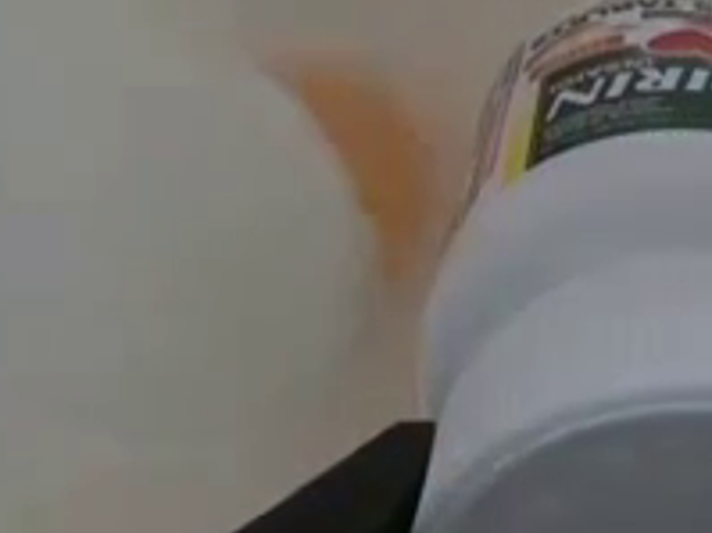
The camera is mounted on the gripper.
Find the depth of the spot at pixel (685, 398).
A) 4cm
B) 7cm
Answer: B
distance from camera to the spot at pixel (127, 334)?
A) 11cm
B) 7cm
C) 19cm
D) 33cm
Answer: C
Tell me the distance from the viewpoint to the spot at pixel (187, 166).
A) 18cm
B) 113cm
C) 62cm
D) 34cm
Answer: A
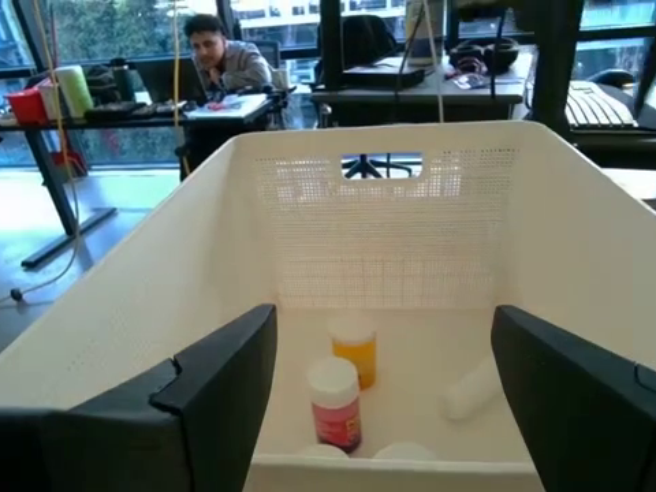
Find the depth of the spot at pixel (123, 44).
A) 568cm
B) 322cm
Answer: B
distance from camera to the spot at pixel (491, 205)?
A) 42cm
B) 83cm
Answer: A
Tell me the distance from the viewpoint to the spot at pixel (324, 356).
A) 44cm
B) 88cm
Answer: A
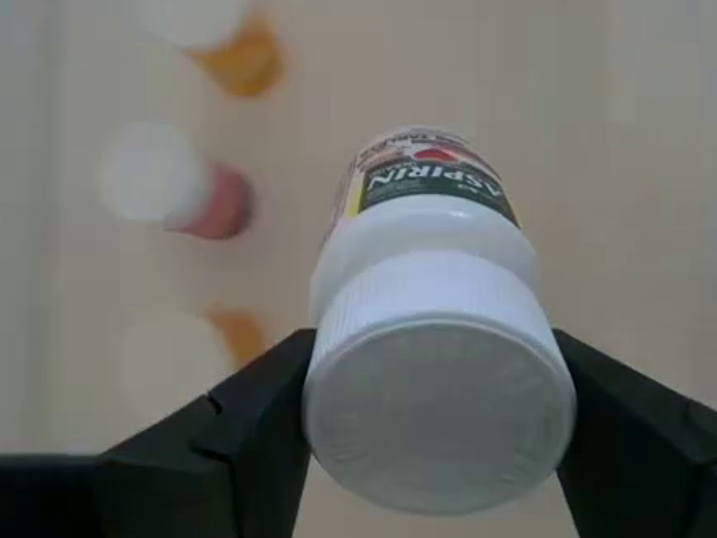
Find the depth of the spot at pixel (661, 361).
A) 24cm
B) 52cm
C) 11cm
Answer: A
distance from camera to the spot at pixel (257, 430)?
A) 7cm
B) 10cm
Answer: A
Tell me the distance from the viewpoint to the spot at pixel (645, 12).
A) 24cm
B) 17cm
C) 11cm
Answer: A
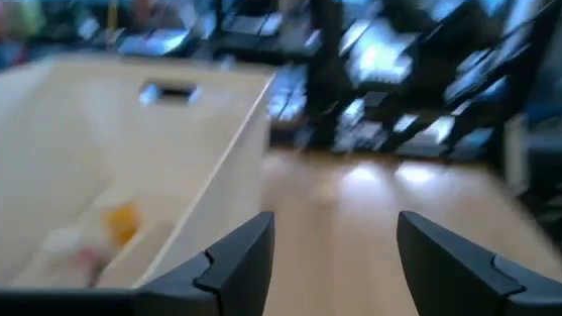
Find the depth of the spot at pixel (488, 154).
A) 66cm
B) 132cm
Answer: A
distance from camera to the spot at pixel (430, 75)?
A) 46cm
B) 166cm
C) 88cm
D) 313cm
Answer: A
Tell me the distance from the viewpoint to the spot at pixel (146, 85).
A) 6cm
B) 23cm
C) 11cm
D) 46cm
Answer: D
